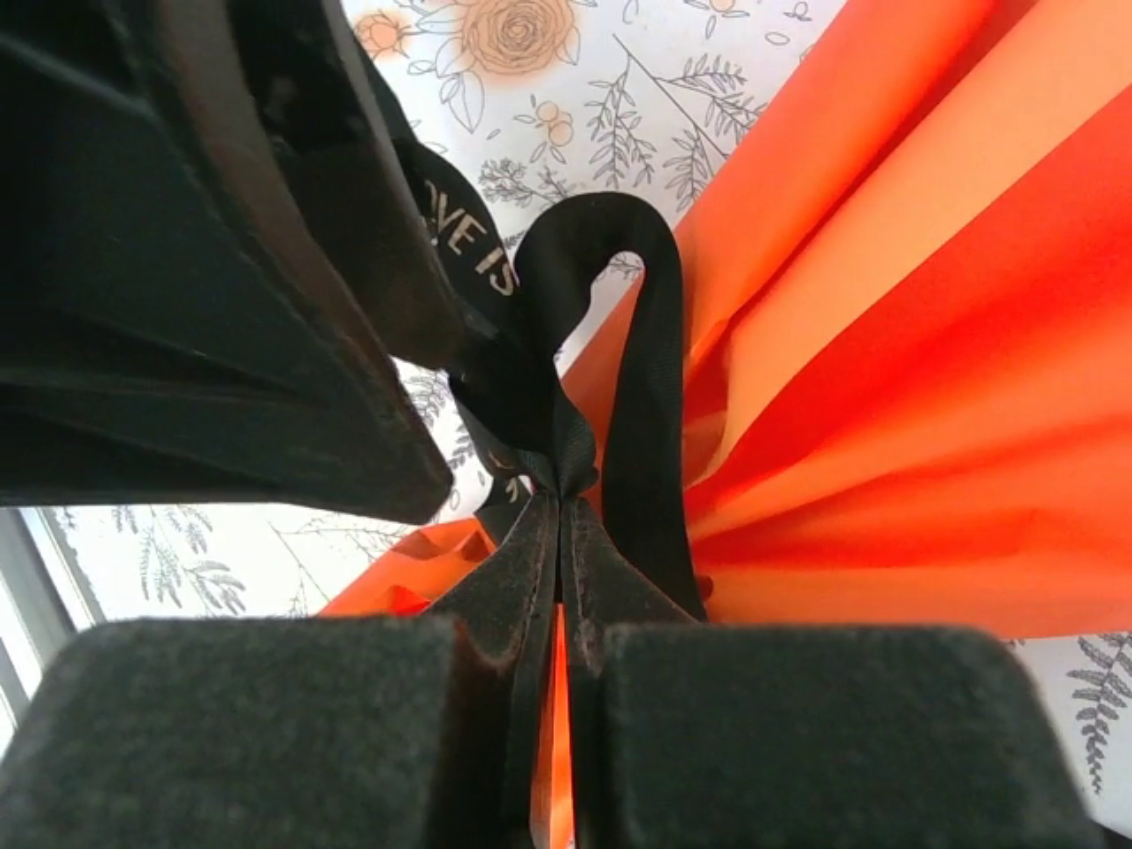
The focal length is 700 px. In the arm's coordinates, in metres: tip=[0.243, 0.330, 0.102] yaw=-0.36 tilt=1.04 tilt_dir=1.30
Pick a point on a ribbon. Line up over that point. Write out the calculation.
Ribbon: pixel (646, 354)
Spot straight below the gripper: (603, 522)
Gap right in the picture ≈ 0.018 m
Gap up in the picture ≈ 0.039 m
Picture right, in the arm's axes = (cos(yaw), sin(yaw)) = (cos(-0.36), sin(-0.36)) = (0.936, -0.352)
Picture up, in the arm's axes = (-sin(yaw), cos(yaw)) = (0.352, 0.936)
Move = gap right · picture right + gap up · picture up = 0.018 · (0.936, -0.352) + 0.039 · (0.352, 0.936) = (0.031, 0.030) m
Goal = tip + move = (0.243, 0.330) + (0.031, 0.030) = (0.274, 0.360) m
Length of the move = √(0.031² + 0.030²) = 0.043 m
Lined up before the move (within 0.02 m)? 0.043 ≥ 0.02, so no
